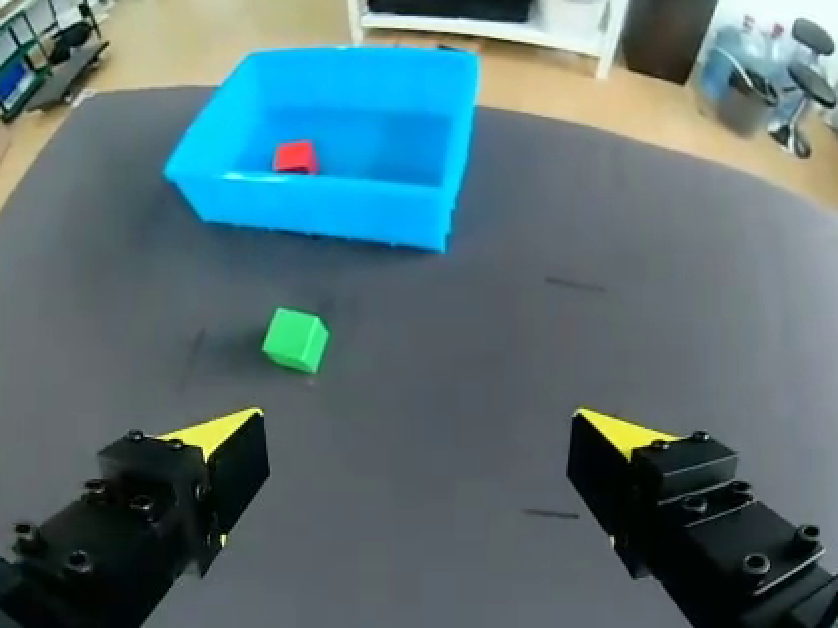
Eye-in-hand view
The physical width of the green cube @ x=298, y=334 comes out to 3.7 cm.
Between the blue plastic box @ x=386, y=112 and the red cube @ x=292, y=157, the more distant from the lens is the blue plastic box.
The range from the camera to the green cube @ x=298, y=334 is 25.4 cm.
